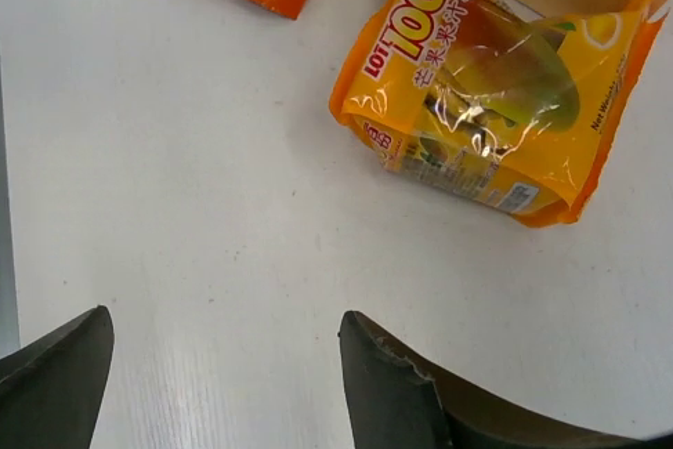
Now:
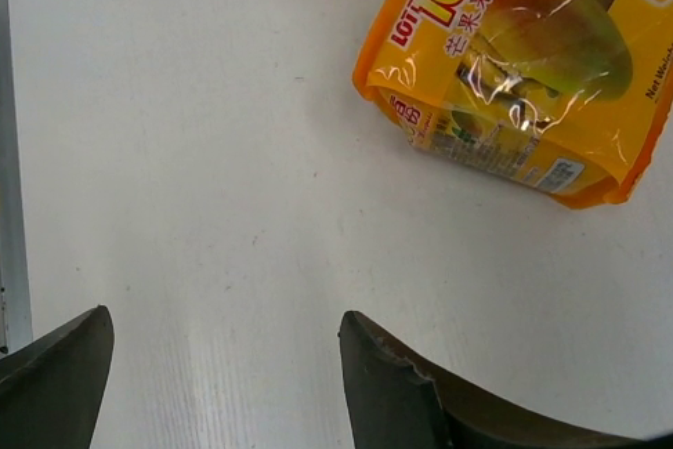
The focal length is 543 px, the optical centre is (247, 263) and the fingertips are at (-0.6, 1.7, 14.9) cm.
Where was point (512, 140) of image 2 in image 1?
[474, 165]
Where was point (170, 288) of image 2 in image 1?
[155, 300]
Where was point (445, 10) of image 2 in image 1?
[414, 45]
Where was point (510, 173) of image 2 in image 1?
[473, 194]
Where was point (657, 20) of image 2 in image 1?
[599, 60]
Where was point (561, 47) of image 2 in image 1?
[517, 82]
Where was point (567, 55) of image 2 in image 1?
[522, 90]
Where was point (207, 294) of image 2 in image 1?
[191, 307]
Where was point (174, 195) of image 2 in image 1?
[159, 212]
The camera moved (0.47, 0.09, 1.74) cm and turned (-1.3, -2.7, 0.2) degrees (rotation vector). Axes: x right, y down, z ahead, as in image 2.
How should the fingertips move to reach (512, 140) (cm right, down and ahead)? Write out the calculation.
Match in image 1: (474, 165)
Lens distortion: small
Without the rotation = (474, 165) rotated by (1.3, 2.7, -0.2) degrees = (505, 149)
Shift in y = 149 - 140 = 9 px, too small to triangulate
Depth by eye ≈ 26.7 cm
Right of the camera = (x - centre x) × depth / focal length = (512 - 247) × 26.7 / 543 = 13.0 cm
Down from the camera = (y - centre y) × depth / focal length = (140 - 263) × 26.7 / 543 = -6.0 cm
From the fingertips = (right, down, depth) - fingertips = (13.0, -6.0, 26.7) - (-0.6, 1.7, 14.9) = (13.6, -7.7, 11.8) cm
Is that point where the fingertips would close? no
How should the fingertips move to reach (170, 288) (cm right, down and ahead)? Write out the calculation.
Match in image 1: (155, 300)
Lens distortion: small
Without the rotation = (155, 300) rotated by (1.3, 2.7, -0.2) degrees = (181, 288)
Shift in x = 181 - 170 = 11 px
Pixels from centre = 181 - 247 = -66 px
Depth = (focal length × move right - pixels from centre × move ahead) / shift = (543 × 0.47 - (-66) × 1.74) / 11 = (255.21 - (-114.84)) / 11 = 370.05 / 11 = 33.6 cm
Right of the camera = (x - centre x) × depth / focal length = (170 - 247) × 33.6 / 543 = -4.8 cm
Down from the camera = (y - centre y) × depth / focal length = (288 - 263) × 33.6 / 543 = 1.5 cm
From the fingertips = (right, down, depth) - fingertips = (-4.8, 1.5, 33.6) - (-0.6, 1.7, 14.9) = (-4.2, -0.2, 18.7) cm
Is that point where the fingertips would close? no
